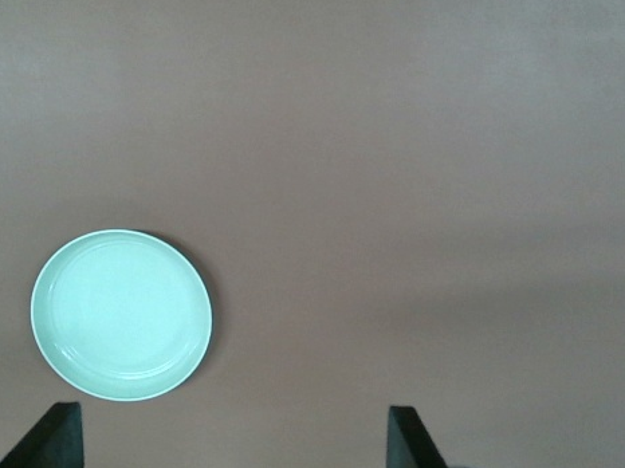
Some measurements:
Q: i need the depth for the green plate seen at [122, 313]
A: Approximately 58.6 cm.
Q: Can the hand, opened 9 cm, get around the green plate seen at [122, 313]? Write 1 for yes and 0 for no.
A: 0
